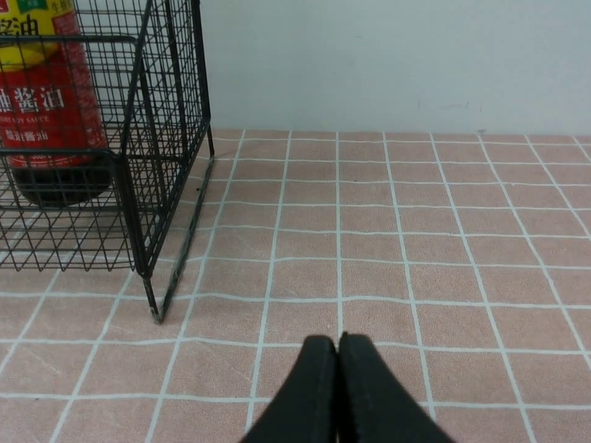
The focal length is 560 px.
Distance of the spot at pixel (5,408) relative to the spot at pixel (557,191)?
a: 47.4 cm
b: 19.2 cm
c: 30.2 cm
Answer: a: 47.4 cm
how far between the spot at pixel (138,363) and the spot at pixel (125,27)
a: 37.9 cm
b: 132.4 cm
c: 247.6 cm
d: 70.8 cm
Answer: a: 37.9 cm
How much distance separates the camera from the spot at pixel (125,27)?
a: 58.0 cm
b: 31.1 cm
Answer: a: 58.0 cm
Between the spot at pixel (466,161) and the spot at pixel (479,222), what's the distance?
a: 6.9 cm
b: 11.4 cm
Answer: b: 11.4 cm
